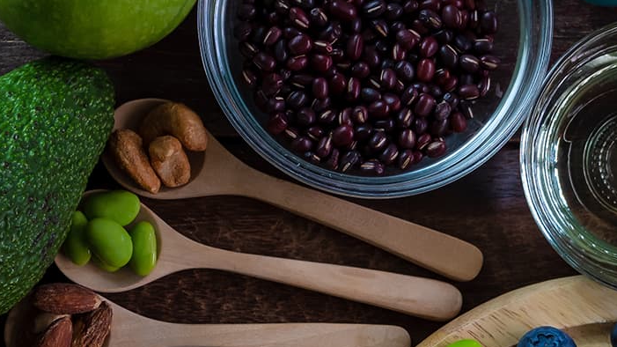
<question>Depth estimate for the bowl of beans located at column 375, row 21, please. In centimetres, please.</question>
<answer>36.4</answer>
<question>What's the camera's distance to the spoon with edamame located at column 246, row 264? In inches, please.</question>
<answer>14.8</answer>
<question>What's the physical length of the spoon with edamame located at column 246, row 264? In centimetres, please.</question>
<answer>12.1</answer>
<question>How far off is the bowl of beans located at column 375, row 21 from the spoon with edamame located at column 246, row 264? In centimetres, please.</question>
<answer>8.1</answer>
